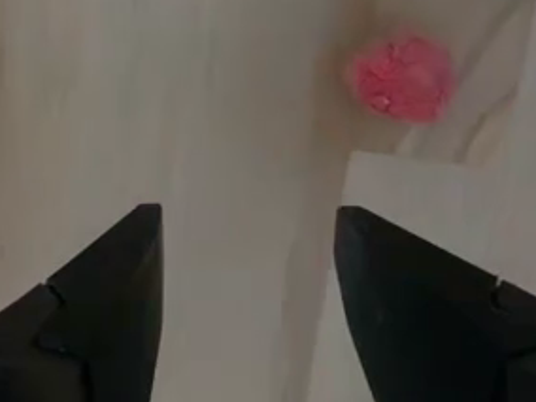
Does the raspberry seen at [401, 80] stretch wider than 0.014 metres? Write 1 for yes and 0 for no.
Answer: 1
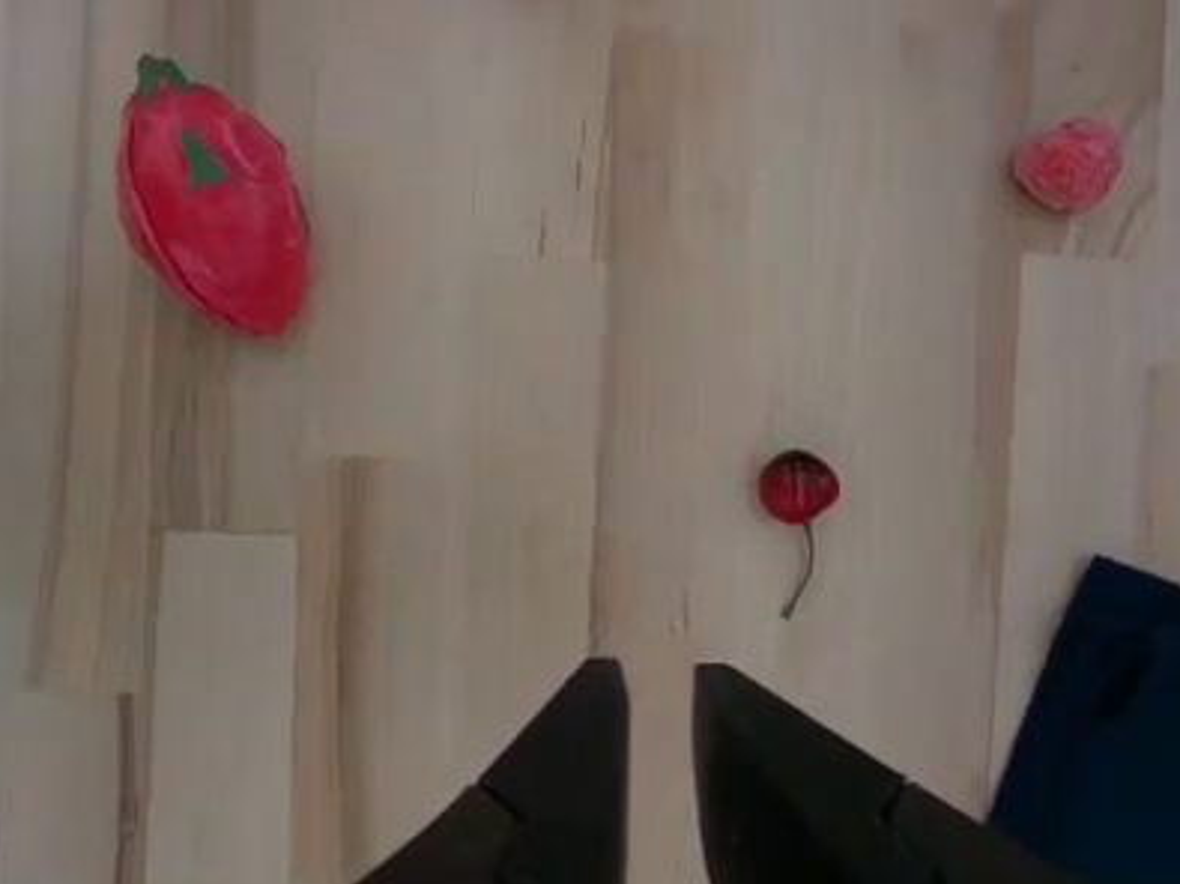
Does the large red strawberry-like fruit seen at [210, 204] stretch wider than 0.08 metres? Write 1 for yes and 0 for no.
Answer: 0
